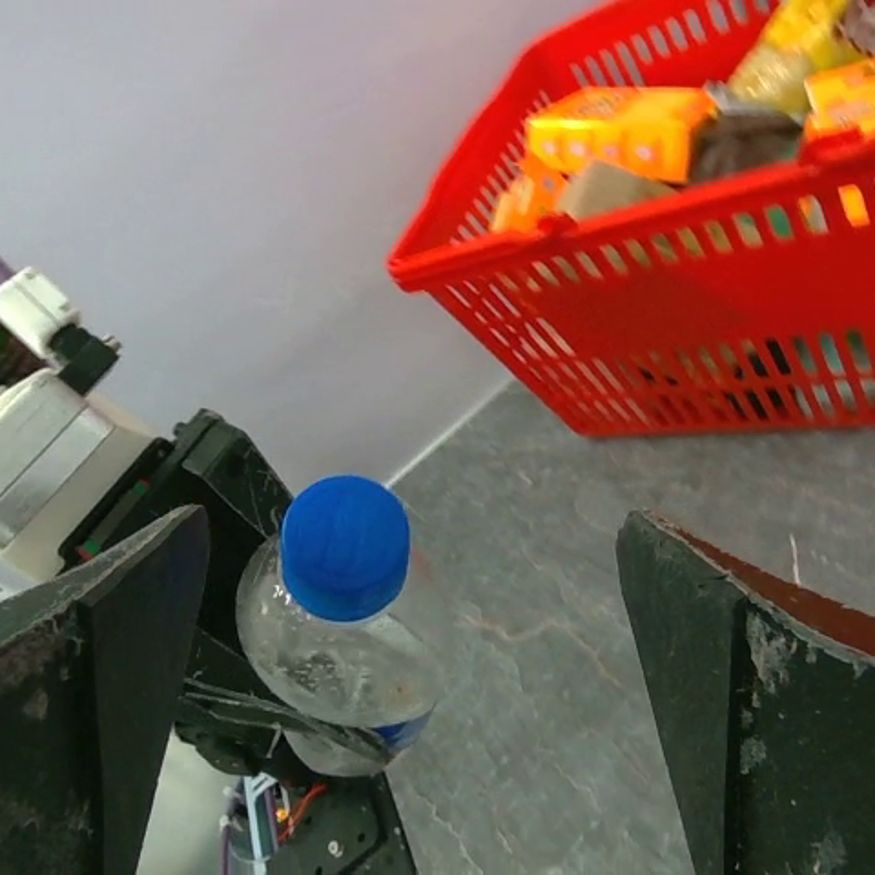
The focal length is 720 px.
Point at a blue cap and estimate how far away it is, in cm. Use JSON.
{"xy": [345, 527], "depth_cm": 16.1}
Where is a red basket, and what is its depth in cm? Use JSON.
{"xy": [706, 308], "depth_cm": 43.2}
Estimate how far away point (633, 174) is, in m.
0.487
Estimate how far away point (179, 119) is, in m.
0.615
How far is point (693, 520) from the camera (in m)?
0.516
